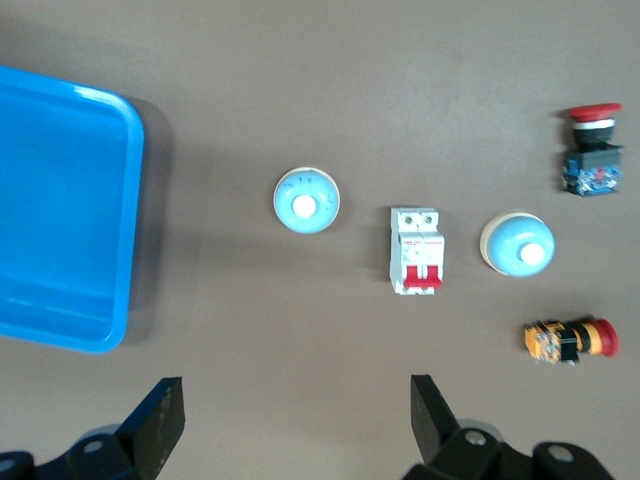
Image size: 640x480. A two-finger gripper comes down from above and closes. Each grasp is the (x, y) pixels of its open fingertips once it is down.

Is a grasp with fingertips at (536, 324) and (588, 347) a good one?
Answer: No

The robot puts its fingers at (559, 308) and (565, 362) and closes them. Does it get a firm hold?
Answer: Yes

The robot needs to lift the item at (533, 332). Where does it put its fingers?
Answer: [[524, 355], [604, 315]]

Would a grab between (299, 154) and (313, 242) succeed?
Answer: Yes

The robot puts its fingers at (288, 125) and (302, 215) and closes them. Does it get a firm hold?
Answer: No

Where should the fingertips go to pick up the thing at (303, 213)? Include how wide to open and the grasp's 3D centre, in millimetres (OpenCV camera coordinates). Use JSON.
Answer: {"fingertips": [[267, 181], [346, 217]], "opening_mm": 82, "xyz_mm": [-14, -40, 370]}

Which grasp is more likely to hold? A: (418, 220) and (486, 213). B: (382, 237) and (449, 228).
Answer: B

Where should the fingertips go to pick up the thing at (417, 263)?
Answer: [[384, 244], [447, 244]]

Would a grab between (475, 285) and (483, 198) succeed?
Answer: No

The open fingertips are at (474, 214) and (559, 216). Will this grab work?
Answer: No

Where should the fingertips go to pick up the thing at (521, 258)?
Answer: [[488, 277], [539, 205]]

